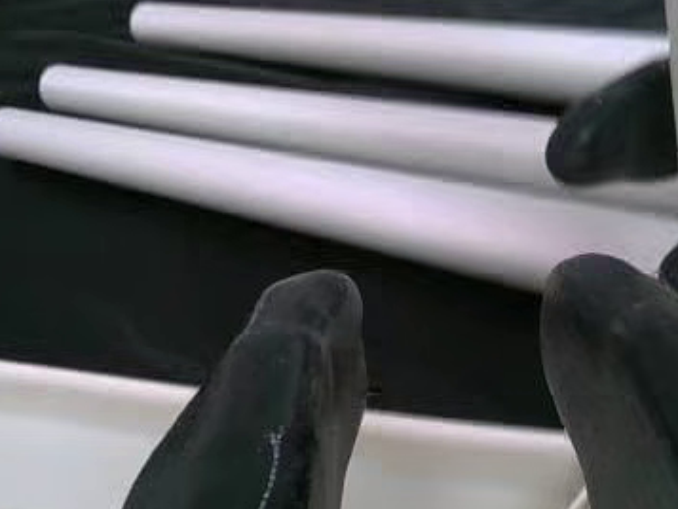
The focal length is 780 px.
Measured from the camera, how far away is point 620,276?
0.087 metres

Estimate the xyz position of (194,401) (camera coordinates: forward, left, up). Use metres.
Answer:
(0.072, 0.013, -0.013)

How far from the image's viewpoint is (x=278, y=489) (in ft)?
0.200

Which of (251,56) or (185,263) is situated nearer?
(185,263)

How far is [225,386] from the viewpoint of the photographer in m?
0.071

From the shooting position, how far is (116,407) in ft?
0.851

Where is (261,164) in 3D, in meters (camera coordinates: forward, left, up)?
(0.313, 0.031, 0.036)

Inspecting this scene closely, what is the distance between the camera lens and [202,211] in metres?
0.337

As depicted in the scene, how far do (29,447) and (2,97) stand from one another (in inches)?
9.30

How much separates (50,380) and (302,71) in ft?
0.718

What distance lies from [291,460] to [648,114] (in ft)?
0.477

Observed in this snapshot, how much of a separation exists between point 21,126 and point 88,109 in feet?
0.131

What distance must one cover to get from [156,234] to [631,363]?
279mm

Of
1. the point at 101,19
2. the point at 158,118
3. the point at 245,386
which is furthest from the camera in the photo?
the point at 101,19

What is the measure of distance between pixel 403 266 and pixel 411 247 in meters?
0.021

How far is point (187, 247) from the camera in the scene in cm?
32.2

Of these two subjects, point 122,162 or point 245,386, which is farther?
point 122,162

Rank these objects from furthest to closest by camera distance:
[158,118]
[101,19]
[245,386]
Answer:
[101,19], [158,118], [245,386]

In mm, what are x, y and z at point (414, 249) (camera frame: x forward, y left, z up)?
(279, -28, 2)

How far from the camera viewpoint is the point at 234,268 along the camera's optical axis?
0.310 m

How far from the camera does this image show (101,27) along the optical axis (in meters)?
0.468

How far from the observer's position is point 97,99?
39.1 cm
